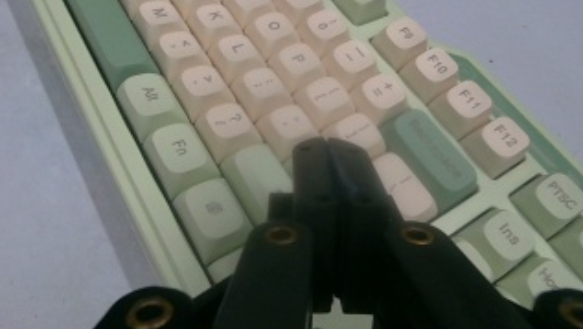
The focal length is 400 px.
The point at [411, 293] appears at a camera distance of 6.2 cm.
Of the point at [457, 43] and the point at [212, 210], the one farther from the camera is the point at [457, 43].
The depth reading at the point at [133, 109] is 13.1 cm.
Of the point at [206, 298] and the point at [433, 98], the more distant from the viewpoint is the point at [433, 98].
